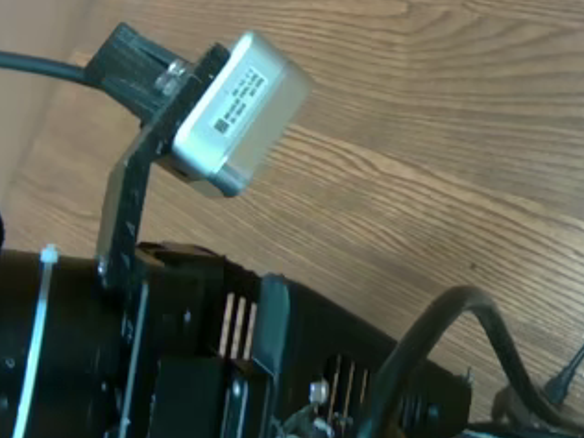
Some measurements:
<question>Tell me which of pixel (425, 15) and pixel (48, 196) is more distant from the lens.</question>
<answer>pixel (48, 196)</answer>
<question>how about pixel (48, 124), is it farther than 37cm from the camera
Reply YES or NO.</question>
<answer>YES</answer>
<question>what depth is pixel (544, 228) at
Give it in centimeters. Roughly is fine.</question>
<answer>36</answer>
